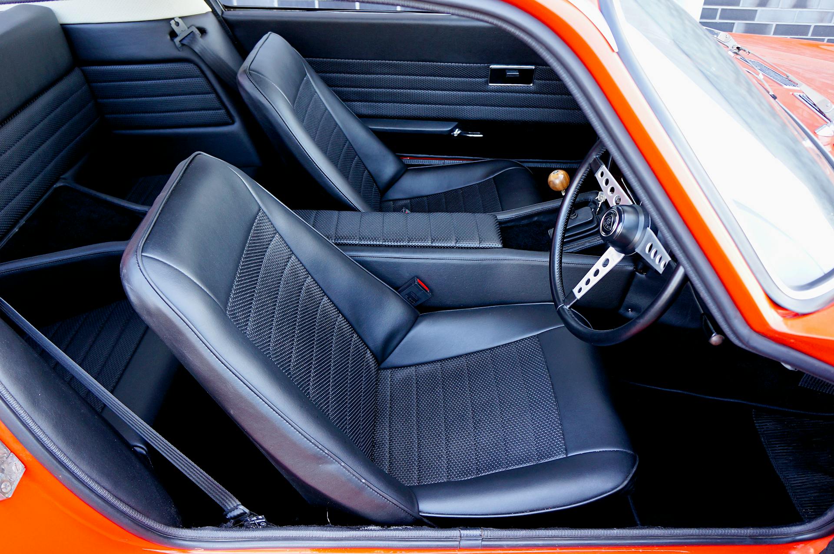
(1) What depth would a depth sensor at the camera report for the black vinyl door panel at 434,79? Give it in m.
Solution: 1.94
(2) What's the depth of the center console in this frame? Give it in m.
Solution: 1.38
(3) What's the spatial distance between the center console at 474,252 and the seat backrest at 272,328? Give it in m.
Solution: 0.50
